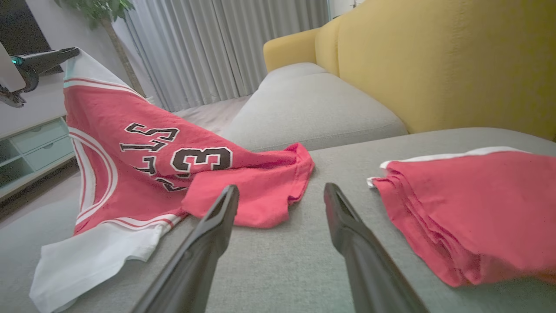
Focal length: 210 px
Report the depth value at the yellow backrest located at 434,65. I need it in inches. Just the number.
17.7
the depth at the garment located at 143,160? I need it in inches. Just the number.
11.9
Quick sanity check: point 107,88 more than 9.3 inches out from the camera? Write 1 for yes and 0 for no.
1
Estimate depth: point 516,287. I need it in inches. Just the number.
5.3
